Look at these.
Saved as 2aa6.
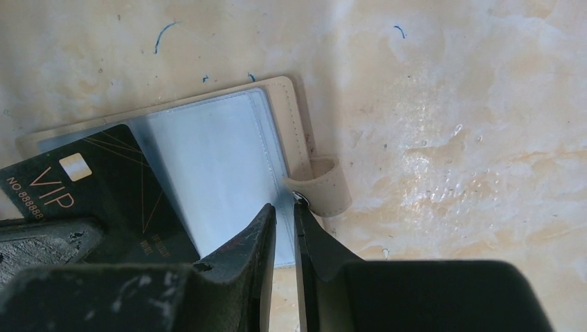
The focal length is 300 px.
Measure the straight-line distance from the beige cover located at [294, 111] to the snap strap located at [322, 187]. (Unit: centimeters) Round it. I'd say 4 cm.
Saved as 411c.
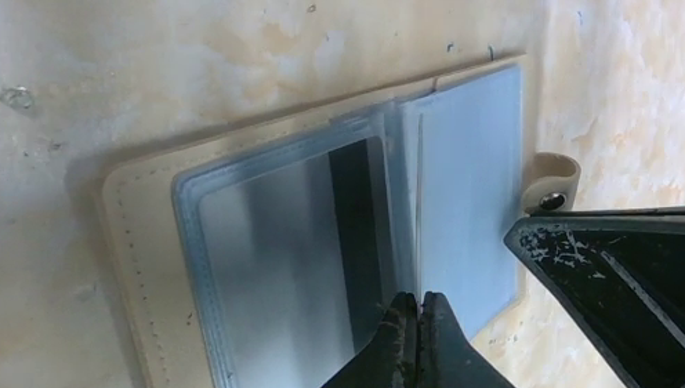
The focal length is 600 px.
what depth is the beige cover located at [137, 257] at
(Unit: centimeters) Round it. It's roughly 13 cm from the lens.
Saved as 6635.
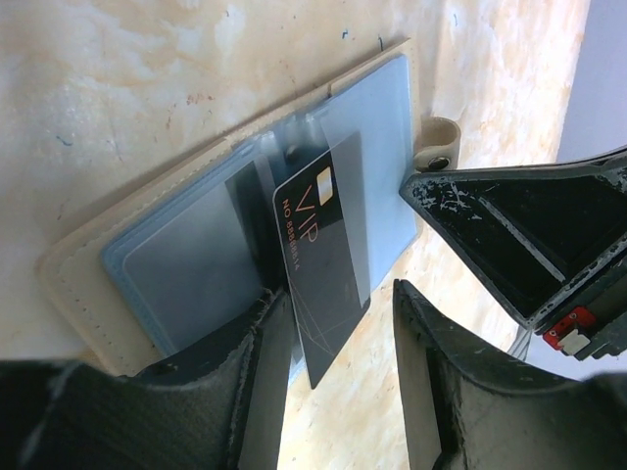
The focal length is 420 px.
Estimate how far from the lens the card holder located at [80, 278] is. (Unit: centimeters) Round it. Roughly 10 cm.
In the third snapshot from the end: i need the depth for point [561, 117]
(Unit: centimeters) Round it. The camera is 13 cm from point [561, 117].
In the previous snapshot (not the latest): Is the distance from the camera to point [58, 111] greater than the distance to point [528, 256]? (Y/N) N
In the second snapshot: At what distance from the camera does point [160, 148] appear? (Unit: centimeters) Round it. 13 cm, roughly.
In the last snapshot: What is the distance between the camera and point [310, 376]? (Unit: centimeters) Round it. I'd say 17 cm.
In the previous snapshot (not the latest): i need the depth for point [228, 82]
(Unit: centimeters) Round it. 14 cm from the camera.
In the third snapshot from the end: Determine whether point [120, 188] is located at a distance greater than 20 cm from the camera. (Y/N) N
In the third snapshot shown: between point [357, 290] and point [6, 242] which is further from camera Point [357, 290], it's more distant.
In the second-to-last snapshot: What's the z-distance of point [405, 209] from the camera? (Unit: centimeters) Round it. I'd say 18 cm.
